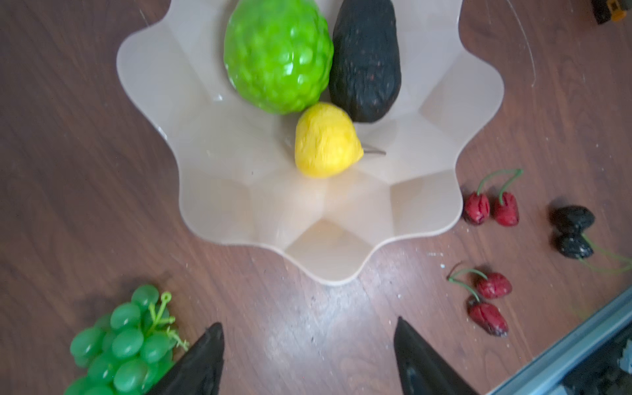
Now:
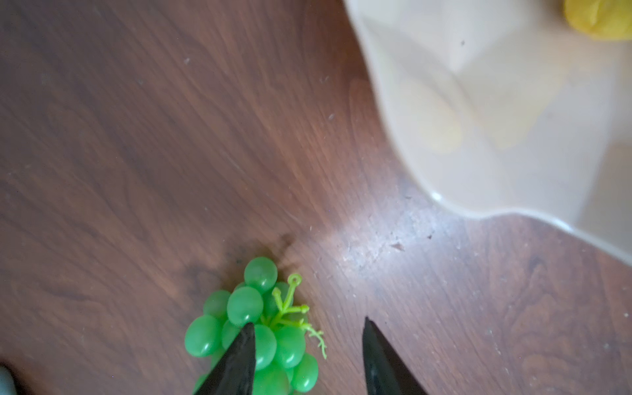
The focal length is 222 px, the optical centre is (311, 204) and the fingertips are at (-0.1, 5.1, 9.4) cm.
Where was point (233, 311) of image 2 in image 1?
[114, 319]
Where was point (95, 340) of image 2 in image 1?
out of view
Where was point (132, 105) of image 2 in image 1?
[74, 184]
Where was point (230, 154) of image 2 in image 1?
[136, 216]
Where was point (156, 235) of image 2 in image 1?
[68, 271]
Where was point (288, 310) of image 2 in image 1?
[160, 321]
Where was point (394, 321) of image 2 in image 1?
[247, 336]
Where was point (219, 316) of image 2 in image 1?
[105, 328]
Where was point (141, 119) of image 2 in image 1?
[77, 193]
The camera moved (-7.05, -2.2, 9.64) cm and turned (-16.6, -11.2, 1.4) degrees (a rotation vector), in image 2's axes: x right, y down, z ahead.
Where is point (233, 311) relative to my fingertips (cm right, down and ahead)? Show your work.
In image 1: (114, 319)
Lens distortion: small
Corrected for the turn = (114, 319) rotated by (16.6, 11.2, -1.4) degrees = (195, 240)
Shift in y = 240 - 311 = -71 px
Pixels from centre = 240 - 204 = 36 px
Depth = (focal length * move down - pixels from centre * move ahead) / shift = (222 * (-2.2) - 36 * 9.64) / (-71) = (-488.4 - 347.04) / (-71) = -835.44 / (-71) = 11.8 cm
Right of the camera ≈ -4.1 cm
Down from the camera ≈ 5.3 cm
From the fingertips = (right, down, depth) - fingertips = (-4.1, 5.3, 11.8) - (-0.1, 5.1, 9.4) = (-4.0, 0.2, 2.4) cm
Between the fingers? no
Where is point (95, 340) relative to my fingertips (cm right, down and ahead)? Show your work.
In image 1: out of view, so can't triangulate
Depth by eye ≈ 16.7 cm
Right of the camera ≈ -16.3 cm
Down from the camera ≈ 9.6 cm
From the fingertips = (right, down, depth) - fingertips = (-16.3, 9.6, 16.7) - (-0.1, 5.1, 9.4) = (-16.2, 4.5, 7.3) cm
Between the fingers? no
